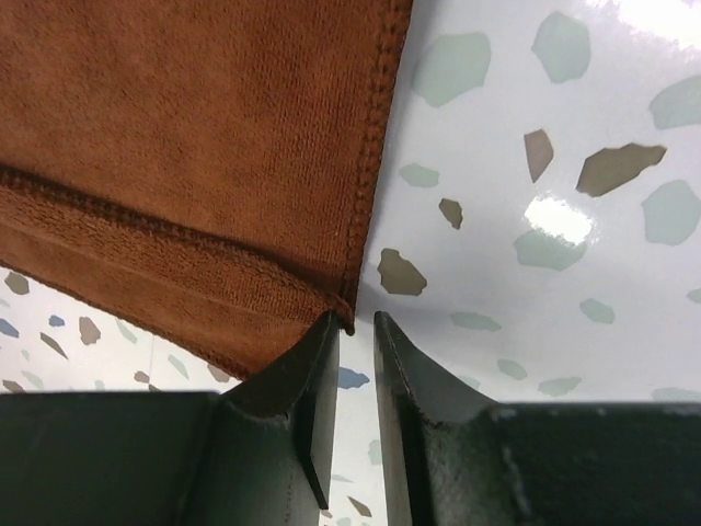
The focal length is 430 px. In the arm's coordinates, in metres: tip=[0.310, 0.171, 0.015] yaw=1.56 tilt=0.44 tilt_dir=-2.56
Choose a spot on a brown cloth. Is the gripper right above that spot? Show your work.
Brown cloth: pixel (191, 143)
Spot straight below the gripper: (361, 308)
Offset right in the picture ≈ -0.051 m
Offset up in the picture ≈ 0.058 m
Picture right, in the arm's axes = (cos(yaw), sin(yaw)) = (cos(1.56), sin(1.56)) = (0.011, 1.000)
Picture up, in the arm's axes = (-sin(yaw), cos(yaw)) = (-1.000, 0.011)
Move = offset right × picture right + offset up × picture up = -0.051 × (0.011, 1.000) + 0.058 × (-1.000, 0.011) = (-0.059, -0.050) m
New position = tip + move = (0.310, 0.171) + (-0.059, -0.050) = (0.251, 0.121) m
Length of the move = √((-0.059)² + (-0.050)²) = 0.077 m
Lined up (within 0.02 m)? 0.077 ≥ 0.02, so no
